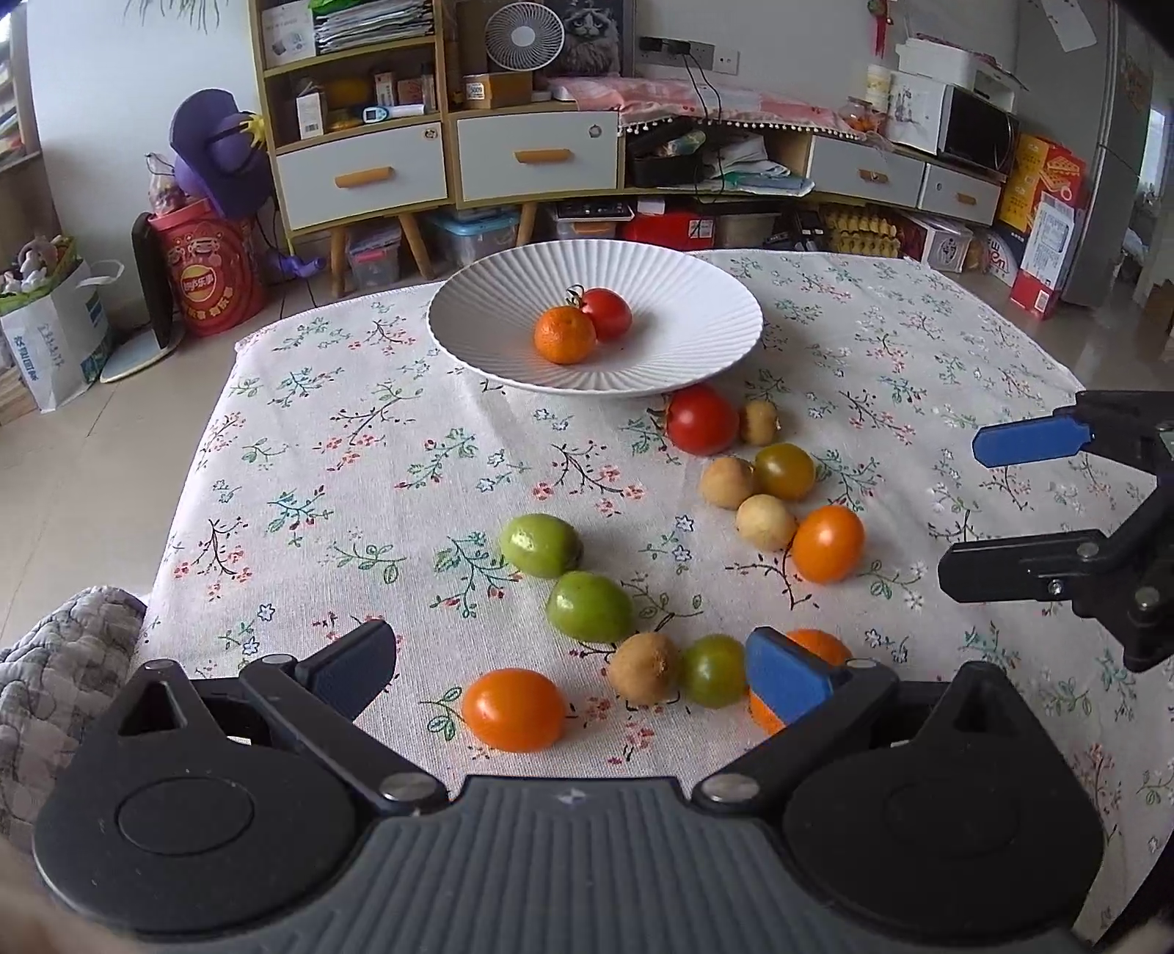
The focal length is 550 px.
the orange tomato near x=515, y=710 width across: 3.6 cm
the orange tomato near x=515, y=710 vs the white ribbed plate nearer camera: the orange tomato
